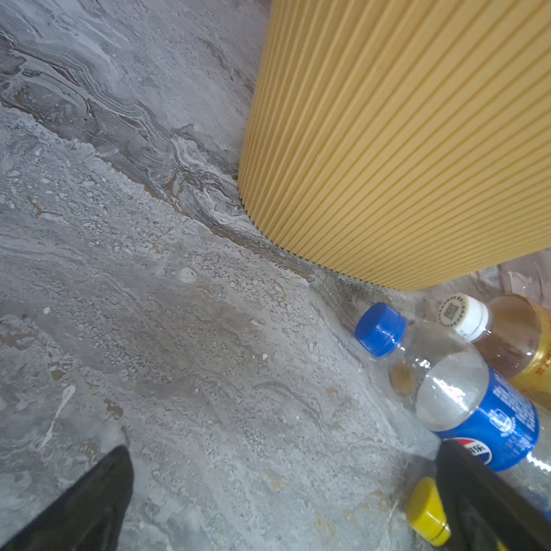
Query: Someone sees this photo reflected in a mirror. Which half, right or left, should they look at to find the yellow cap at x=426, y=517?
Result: left
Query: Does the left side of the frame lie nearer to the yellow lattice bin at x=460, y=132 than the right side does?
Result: no
